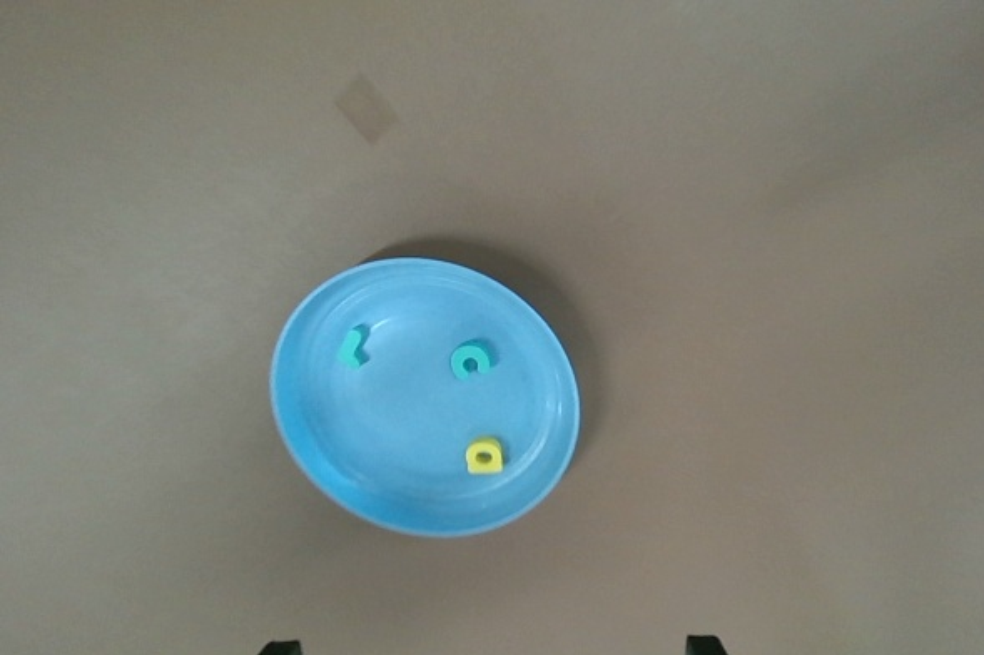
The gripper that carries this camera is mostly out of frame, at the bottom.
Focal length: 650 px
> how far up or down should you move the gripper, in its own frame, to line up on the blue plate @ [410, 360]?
You'd move 71 mm up.
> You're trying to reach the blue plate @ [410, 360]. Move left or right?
Easy: left.
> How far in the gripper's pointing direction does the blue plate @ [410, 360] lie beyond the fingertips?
263 mm ahead.
